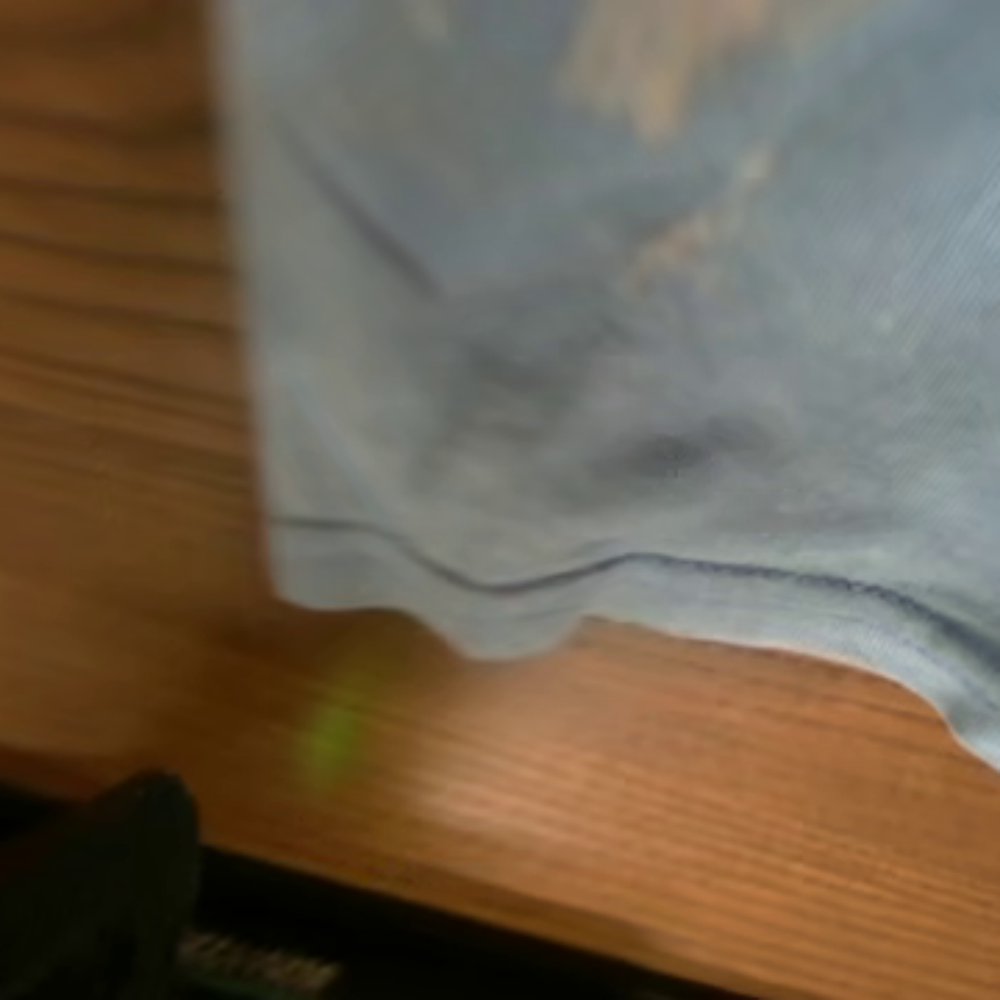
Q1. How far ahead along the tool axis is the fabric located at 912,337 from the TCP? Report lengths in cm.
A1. 3.5 cm.

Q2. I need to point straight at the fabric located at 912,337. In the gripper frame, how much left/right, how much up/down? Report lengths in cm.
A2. Right 3.5 cm, up 4.3 cm.

